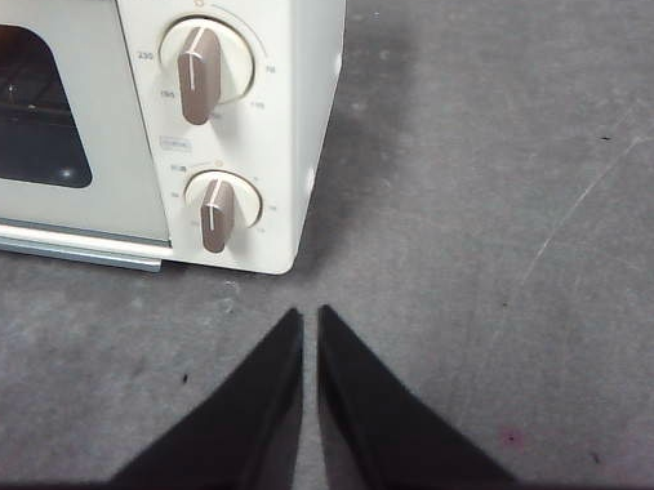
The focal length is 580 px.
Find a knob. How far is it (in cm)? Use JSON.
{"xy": [207, 58], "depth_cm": 20.4}
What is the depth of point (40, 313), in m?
0.317
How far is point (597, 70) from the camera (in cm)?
51.1
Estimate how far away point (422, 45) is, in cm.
53.5
